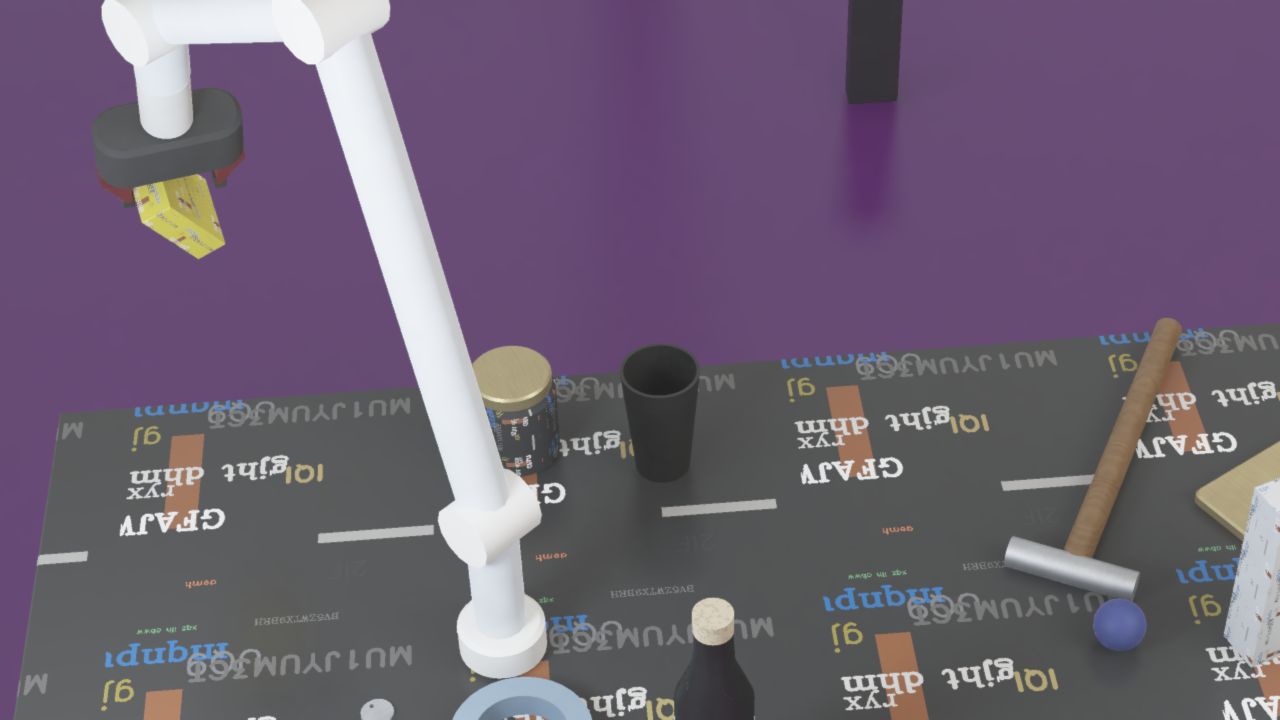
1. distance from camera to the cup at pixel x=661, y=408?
Close to 6.6 ft.
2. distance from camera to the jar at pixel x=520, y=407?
Close to 6.7 ft.
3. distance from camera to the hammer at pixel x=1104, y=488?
Close to 6.7 ft.
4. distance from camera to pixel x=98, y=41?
Close to 13.0 ft.
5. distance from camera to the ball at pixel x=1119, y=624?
Close to 6.3 ft.
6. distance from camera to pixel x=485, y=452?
Close to 5.9 ft.
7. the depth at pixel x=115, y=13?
Pixel x=115, y=13 sits about 5.7 ft away.
